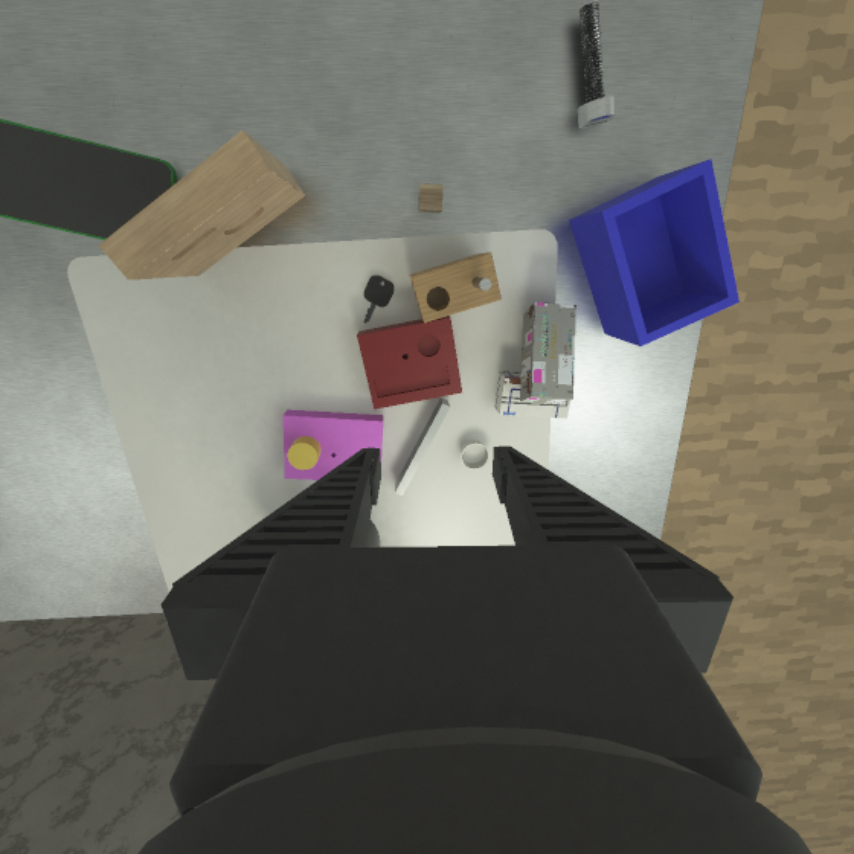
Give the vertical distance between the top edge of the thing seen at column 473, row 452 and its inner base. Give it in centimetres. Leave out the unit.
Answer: 1.2
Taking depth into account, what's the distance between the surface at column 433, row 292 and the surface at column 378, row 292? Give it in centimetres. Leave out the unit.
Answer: 6.7
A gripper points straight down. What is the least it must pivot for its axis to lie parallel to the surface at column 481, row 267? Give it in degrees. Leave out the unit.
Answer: 90
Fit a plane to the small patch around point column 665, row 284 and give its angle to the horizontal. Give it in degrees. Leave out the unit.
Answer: 0
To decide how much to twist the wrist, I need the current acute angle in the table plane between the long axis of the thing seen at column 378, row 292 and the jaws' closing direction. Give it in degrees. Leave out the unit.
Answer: 62
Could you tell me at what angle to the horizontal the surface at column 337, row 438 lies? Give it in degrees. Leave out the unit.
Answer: 0
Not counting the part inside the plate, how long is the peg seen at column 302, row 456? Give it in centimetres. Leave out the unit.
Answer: 2.0
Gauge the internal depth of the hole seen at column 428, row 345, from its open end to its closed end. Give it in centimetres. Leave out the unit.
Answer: 0.7
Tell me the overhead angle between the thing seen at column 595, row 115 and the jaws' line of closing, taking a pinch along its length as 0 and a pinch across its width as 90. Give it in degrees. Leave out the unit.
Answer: 78
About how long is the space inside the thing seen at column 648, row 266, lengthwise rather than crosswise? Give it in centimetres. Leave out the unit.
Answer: 10.4
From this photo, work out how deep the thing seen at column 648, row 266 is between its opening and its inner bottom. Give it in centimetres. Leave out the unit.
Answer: 6.8
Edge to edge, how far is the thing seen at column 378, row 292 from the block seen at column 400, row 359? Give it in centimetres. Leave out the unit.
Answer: 0.7
